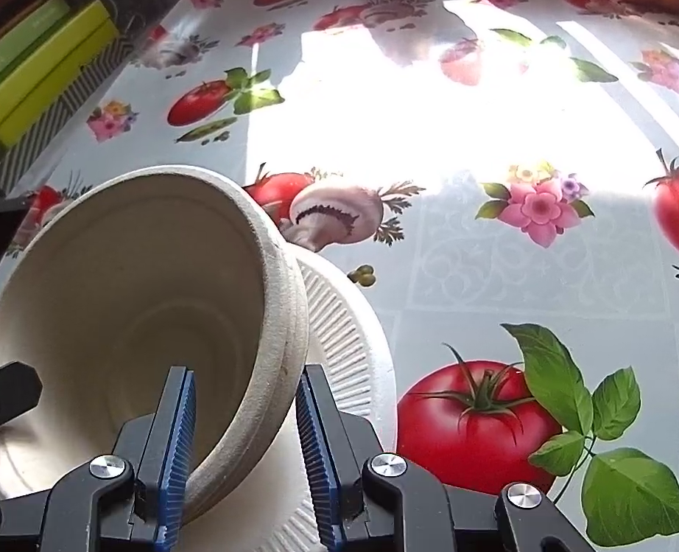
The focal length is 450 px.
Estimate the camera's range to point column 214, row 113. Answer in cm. 35.1 centimetres.
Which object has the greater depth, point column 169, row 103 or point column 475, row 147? Point column 169, row 103.
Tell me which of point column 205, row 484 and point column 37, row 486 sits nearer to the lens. Point column 205, row 484.
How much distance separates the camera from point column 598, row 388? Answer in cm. 15.2 centimetres.
